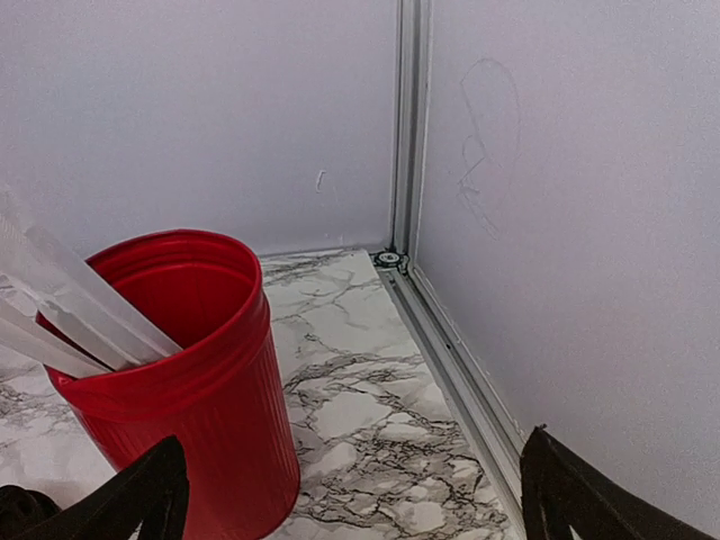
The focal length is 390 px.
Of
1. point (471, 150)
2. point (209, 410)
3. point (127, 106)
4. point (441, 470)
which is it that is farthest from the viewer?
point (127, 106)

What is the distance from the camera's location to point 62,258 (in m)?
0.071

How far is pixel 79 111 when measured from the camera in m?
0.373

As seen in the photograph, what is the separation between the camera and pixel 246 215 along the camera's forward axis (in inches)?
19.32

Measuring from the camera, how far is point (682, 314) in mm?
146

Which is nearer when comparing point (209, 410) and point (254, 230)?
point (209, 410)

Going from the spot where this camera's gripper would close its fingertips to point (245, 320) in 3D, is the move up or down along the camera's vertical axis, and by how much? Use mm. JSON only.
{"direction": "up", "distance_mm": 33}

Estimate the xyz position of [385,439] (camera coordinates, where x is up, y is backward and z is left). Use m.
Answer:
(-0.121, -0.255, -0.024)

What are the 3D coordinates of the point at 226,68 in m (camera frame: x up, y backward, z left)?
(0.232, -0.397, 0.145)

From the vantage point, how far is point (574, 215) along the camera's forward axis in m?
0.227

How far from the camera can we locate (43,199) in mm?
408

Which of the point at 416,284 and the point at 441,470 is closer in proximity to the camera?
the point at 441,470

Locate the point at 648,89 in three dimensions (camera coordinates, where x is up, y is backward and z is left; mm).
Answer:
(93, -148, -157)

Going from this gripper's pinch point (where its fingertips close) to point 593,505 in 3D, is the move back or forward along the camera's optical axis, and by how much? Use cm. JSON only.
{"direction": "back", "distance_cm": 3.6}

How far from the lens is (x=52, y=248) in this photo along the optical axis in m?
0.068

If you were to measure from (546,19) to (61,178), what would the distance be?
55.6 centimetres

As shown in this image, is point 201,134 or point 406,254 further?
point 406,254

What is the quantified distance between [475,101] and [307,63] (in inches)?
8.14

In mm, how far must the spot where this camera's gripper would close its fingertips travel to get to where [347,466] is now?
162

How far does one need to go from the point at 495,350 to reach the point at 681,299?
0.211 metres

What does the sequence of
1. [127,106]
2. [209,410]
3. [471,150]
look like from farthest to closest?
[127,106], [471,150], [209,410]

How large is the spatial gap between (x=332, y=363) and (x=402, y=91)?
32.5 centimetres

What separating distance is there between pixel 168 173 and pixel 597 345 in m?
0.480

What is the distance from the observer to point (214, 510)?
6.00 inches

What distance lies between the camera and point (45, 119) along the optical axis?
363mm

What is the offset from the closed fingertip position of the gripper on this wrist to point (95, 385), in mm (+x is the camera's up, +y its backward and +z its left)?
(14, -7, 82)

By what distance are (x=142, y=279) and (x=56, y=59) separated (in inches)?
15.22
